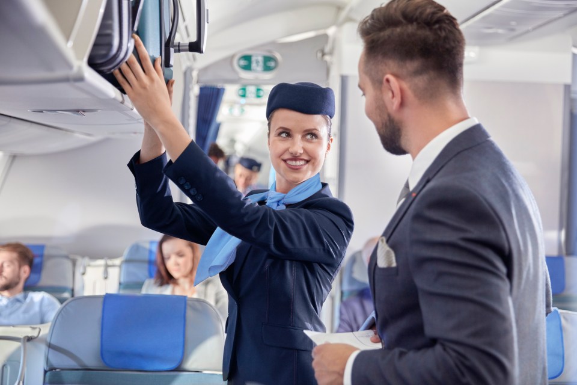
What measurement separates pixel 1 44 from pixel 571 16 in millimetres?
4521

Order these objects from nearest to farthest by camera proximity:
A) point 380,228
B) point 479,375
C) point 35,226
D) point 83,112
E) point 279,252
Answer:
point 479,375 < point 279,252 < point 83,112 < point 35,226 < point 380,228

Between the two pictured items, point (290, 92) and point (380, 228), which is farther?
point (380, 228)

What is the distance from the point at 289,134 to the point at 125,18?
25.4 inches

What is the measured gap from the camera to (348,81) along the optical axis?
5.30m

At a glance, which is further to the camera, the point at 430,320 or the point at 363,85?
the point at 363,85

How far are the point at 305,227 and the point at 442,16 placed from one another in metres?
0.64

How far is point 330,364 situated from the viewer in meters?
1.06

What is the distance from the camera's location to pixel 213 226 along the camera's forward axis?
1.75m

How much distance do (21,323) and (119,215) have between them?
1.23m

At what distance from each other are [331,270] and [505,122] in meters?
4.37

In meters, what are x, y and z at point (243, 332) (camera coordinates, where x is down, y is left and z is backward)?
(0.41, 0.13, -1.58)

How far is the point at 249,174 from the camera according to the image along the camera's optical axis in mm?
6047

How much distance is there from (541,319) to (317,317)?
679 mm

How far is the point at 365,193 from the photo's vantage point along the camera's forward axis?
538cm

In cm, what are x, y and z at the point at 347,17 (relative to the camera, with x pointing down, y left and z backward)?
(-170, -58, -527)

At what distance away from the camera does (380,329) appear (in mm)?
1102

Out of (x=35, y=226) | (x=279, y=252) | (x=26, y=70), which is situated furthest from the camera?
(x=35, y=226)

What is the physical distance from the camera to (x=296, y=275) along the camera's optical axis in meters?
1.54

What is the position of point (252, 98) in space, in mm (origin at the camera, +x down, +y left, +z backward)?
(-1503, 572, -8625)

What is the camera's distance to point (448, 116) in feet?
3.52

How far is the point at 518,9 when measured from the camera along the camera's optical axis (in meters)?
4.00

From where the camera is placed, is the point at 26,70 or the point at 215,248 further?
the point at 215,248
